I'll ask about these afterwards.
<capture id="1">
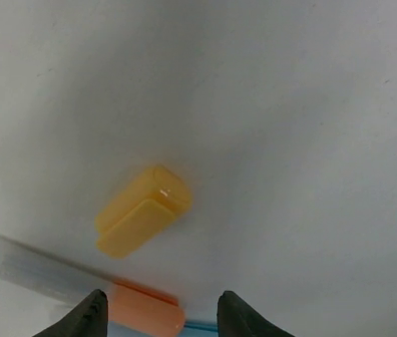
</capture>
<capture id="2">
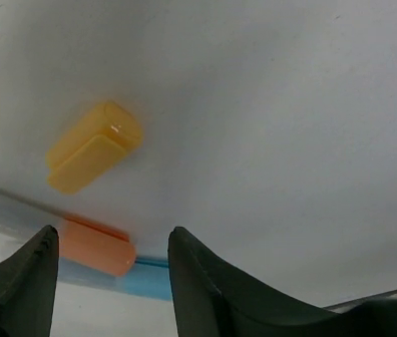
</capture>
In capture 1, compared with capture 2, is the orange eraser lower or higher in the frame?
Lower.
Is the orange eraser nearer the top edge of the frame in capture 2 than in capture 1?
Yes.
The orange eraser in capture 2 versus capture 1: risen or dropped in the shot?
Risen.
